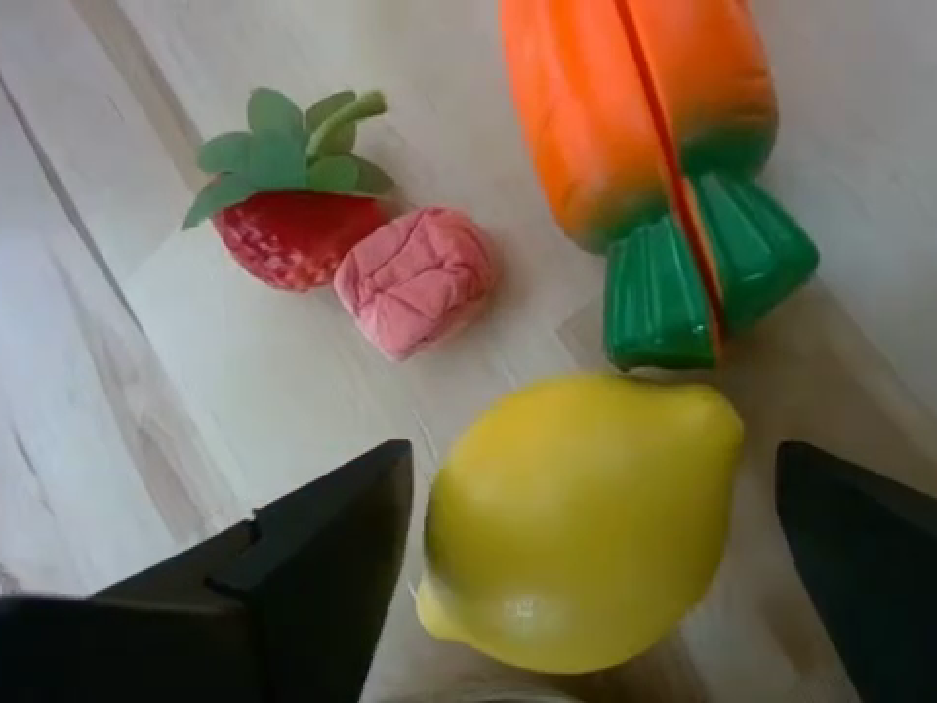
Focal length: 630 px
The lateral move that lines the hand up with the yellow lemon is 0.4 cm to the left.
The lateral move that lines the hand up with the strawberry is 6.0 cm to the left.
Along the camera's viewing axis, the strawberry is 12.5 cm out.
